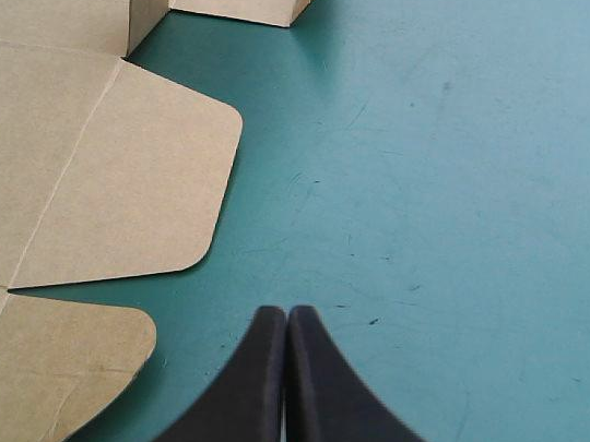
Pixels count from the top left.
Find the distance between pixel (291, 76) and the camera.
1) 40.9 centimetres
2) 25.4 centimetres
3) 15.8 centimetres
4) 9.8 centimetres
1)
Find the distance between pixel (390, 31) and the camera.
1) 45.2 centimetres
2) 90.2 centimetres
1)
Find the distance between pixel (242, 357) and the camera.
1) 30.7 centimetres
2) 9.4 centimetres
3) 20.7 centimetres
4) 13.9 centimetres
2)
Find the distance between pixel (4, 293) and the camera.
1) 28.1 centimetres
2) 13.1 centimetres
1)
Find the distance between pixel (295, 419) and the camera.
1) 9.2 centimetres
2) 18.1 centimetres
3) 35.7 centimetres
1)
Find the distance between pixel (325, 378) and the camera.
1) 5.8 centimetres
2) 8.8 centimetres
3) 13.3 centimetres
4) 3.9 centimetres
2)
